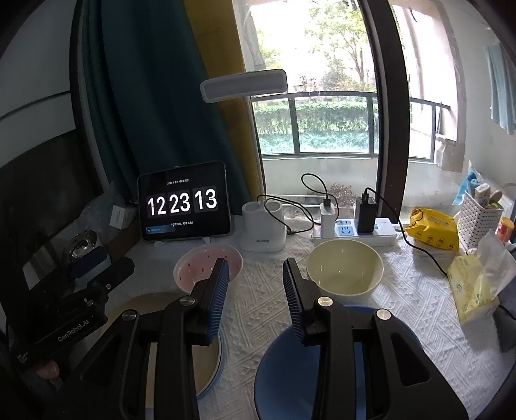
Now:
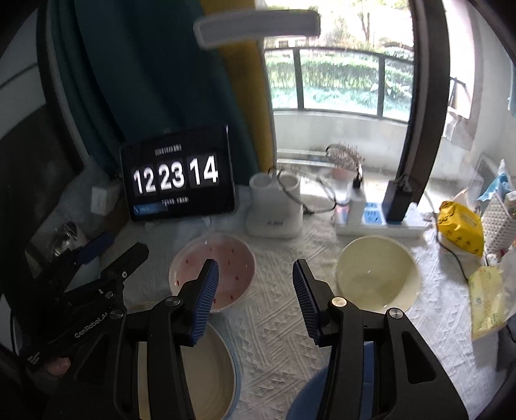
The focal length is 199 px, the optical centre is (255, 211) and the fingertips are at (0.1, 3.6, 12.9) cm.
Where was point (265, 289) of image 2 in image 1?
[252, 288]
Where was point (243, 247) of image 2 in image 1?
[235, 253]
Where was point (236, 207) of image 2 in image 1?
[231, 231]
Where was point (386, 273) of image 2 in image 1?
[357, 272]
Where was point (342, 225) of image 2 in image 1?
[318, 239]
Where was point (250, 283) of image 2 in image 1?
[239, 284]
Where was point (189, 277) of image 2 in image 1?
[200, 277]
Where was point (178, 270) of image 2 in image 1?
[181, 271]
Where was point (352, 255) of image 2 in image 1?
[323, 256]
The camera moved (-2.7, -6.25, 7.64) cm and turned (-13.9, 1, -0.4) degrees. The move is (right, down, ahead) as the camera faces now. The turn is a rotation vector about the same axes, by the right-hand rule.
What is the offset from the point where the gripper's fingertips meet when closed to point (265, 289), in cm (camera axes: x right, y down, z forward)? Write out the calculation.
In image 1: (252, 288)
Lens distortion: small
Corrected for the turn = (252, 288) rotated by (13.9, -1, 0.4) degrees = (248, 236)
Parallax in y = 236 - 289 = -53 px
Pixels from centre = 236 - 211 = 25 px
Depth = (focal length * move down - pixels from centre * move ahead) / parallax = (199 * (-6.25) - 25 * 7.64) / (-53) = (-1243.75 - 191) / (-53) = -1434.75 / (-53) = 27.1 cm
Right of the camera: about 1.5 cm
Down from the camera: about 11.3 cm
From the fingertips = (right, down, depth) - fingertips = (1.5, 11.3, 27.1) - (0.1, 3.6, 12.9) = (1.4, 7.7, 14.2) cm
Would closing now pinch that exact spot? no
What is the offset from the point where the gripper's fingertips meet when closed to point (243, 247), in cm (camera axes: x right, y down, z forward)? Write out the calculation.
In image 1: (235, 253)
Lens distortion: small
Corrected for the turn = (235, 253) rotated by (13.9, -1, 0.4) degrees = (232, 204)
Parallax in y = 204 - 247 = -43 px
Pixels from centre = 204 - 211 = -7 px
Depth = (focal length * move down - pixels from centre * move ahead) / parallax = (199 * (-6.25) - (-7) * 7.64) / (-43) = (-1243.75 - (-53.48)) / (-43) = -1190.27 / (-43) = 27.7 cm
Right of the camera: about -1.6 cm
Down from the camera: about 5.2 cm
From the fingertips = (right, down, depth) - fingertips = (-1.6, 5.2, 27.7) - (0.1, 3.6, 12.9) = (-1.7, 1.6, 14.8) cm
Would closing now pinch that exact spot? no
